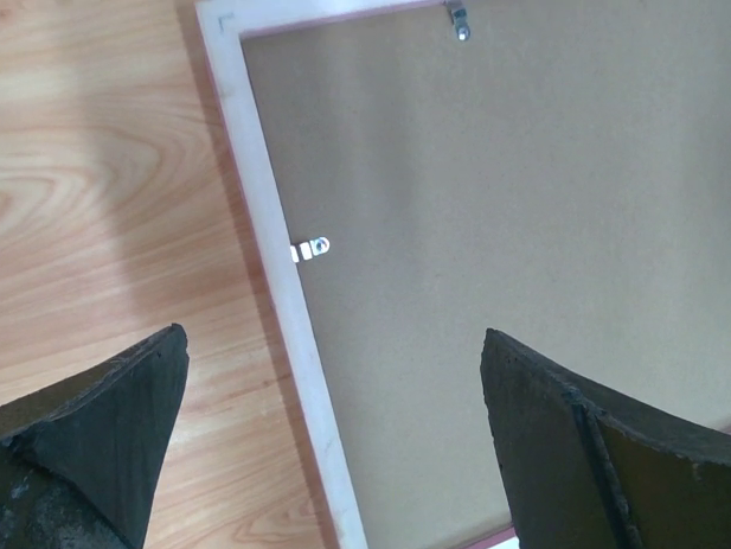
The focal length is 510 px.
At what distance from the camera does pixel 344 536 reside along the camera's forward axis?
29.4 cm

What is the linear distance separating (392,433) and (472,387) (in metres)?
0.055

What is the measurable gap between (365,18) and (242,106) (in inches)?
2.99

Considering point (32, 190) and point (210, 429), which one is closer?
point (32, 190)

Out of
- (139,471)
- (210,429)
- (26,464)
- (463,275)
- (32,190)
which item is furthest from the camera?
(463,275)

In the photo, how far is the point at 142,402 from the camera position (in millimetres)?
111

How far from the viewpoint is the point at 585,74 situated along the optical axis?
11.56 inches

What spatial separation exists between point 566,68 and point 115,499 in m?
0.296

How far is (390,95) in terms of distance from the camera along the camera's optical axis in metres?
0.261

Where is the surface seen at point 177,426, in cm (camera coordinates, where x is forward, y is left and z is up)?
(25.8, 9.7, -7.8)

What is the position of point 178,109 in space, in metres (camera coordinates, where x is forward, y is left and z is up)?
(0.231, 0.086, 0.076)

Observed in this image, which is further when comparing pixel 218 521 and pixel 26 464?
pixel 218 521

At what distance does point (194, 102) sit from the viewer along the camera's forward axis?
0.233 metres

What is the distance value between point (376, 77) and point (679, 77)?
0.191m

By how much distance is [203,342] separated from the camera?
0.254 metres

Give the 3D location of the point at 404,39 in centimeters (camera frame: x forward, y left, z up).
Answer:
(25.8, -1.9, 11.7)

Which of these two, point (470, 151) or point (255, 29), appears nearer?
point (255, 29)

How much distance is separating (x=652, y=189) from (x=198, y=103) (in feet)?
0.885

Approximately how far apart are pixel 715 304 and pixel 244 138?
0.328 metres

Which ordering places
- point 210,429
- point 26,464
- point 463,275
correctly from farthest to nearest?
point 463,275, point 210,429, point 26,464

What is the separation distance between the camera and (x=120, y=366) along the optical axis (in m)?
0.105

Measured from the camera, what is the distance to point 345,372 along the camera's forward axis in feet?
0.925

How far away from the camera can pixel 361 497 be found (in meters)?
0.300
